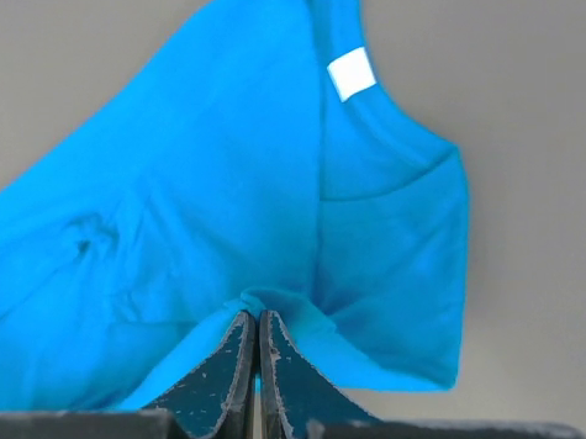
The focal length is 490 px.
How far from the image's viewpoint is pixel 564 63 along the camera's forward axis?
0.938 ft

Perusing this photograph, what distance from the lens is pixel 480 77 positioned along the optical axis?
0.980ft

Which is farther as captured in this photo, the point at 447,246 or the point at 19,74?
the point at 19,74

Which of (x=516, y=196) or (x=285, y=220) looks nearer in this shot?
(x=516, y=196)

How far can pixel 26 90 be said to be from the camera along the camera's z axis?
0.406 meters

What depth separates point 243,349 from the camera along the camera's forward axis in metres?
0.107

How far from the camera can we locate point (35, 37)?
0.405m

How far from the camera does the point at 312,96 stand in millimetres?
321

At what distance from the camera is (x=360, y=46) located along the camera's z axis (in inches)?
12.44

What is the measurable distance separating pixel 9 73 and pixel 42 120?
0.190 feet

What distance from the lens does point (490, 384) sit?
0.286 metres

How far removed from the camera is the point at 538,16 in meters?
0.291

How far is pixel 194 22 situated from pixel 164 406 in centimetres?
32.0

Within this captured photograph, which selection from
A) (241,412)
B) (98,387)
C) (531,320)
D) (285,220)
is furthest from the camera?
(98,387)

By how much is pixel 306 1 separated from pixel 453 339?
233 mm

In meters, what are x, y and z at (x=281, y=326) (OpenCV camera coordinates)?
(-0.003, 0.028, 0.127)

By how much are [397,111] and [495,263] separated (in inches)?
4.30

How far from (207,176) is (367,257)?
125mm

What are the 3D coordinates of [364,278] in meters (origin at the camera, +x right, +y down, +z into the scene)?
(0.045, 0.038, 0.310)

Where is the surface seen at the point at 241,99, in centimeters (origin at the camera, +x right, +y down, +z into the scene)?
(-3.6, -8.2, 33.6)

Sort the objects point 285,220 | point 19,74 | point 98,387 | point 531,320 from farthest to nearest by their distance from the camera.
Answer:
point 19,74 → point 98,387 → point 285,220 → point 531,320

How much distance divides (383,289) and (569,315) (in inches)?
4.13

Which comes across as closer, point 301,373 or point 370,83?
point 301,373
